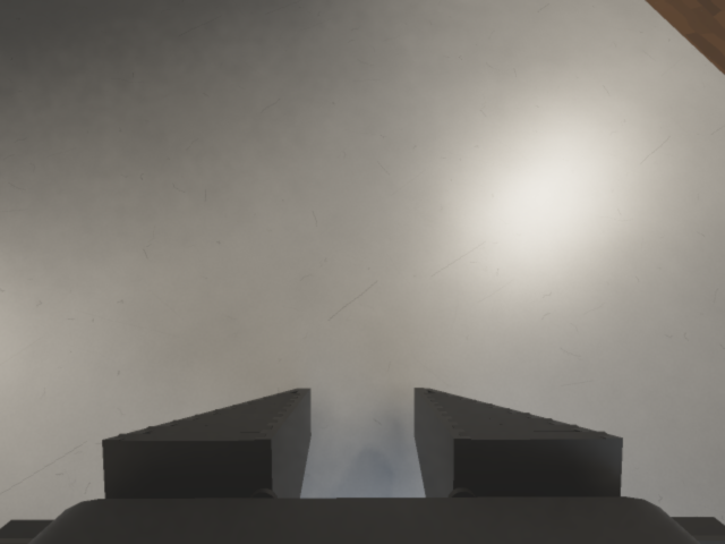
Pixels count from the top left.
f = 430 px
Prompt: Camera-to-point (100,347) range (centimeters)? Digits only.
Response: 15.5

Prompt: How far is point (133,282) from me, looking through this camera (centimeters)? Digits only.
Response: 16.4

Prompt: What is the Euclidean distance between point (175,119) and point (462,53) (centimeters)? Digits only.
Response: 14.6

